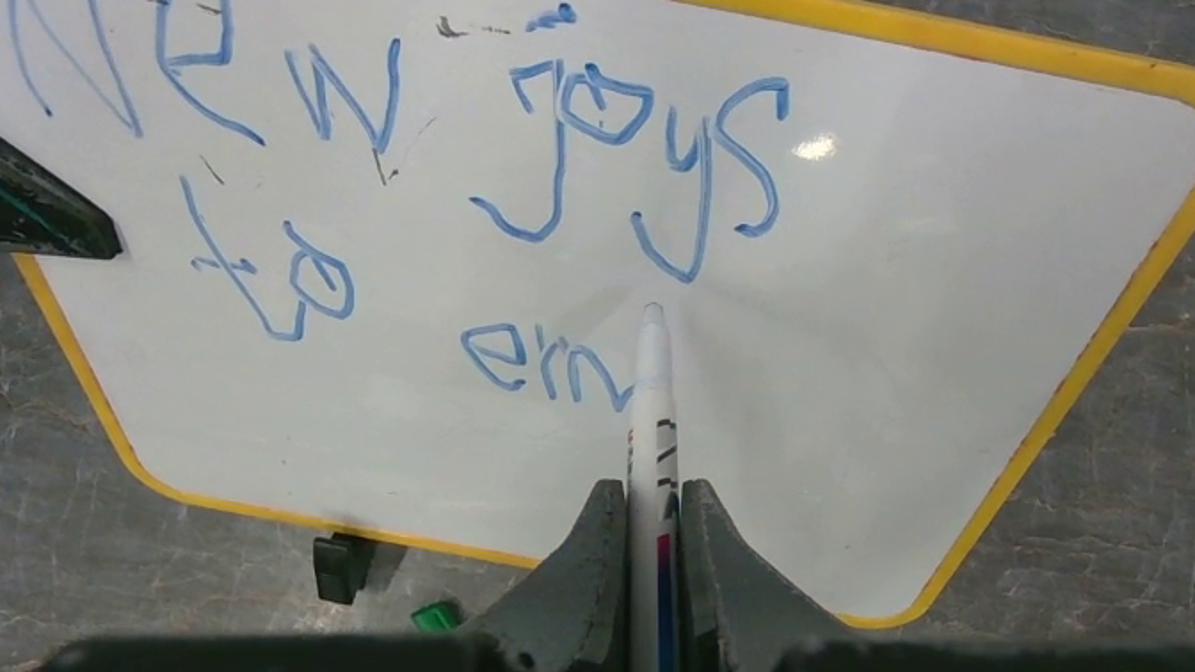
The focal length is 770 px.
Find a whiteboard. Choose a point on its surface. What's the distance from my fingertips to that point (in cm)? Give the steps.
Where the fingertips would meet: pixel (661, 497), depth ≈ 14.9 cm
Whiteboard: pixel (417, 169), depth ≈ 18.5 cm
Ahead = object depth - fingertip depth = 18.5 - 14.9 = 3.6 cm
Right of the fingertips ≈ -6.0 cm
Down from the fingertips ≈ -7.5 cm
Total distance = sqrt(ahead^2 + right^2 + down^2) = sqrt(3.6^2 + (-6.0)^2 + (-7.5)^2) = 10.3 cm
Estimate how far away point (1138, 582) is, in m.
0.323
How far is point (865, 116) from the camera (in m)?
0.166
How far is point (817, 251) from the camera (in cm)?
18.9
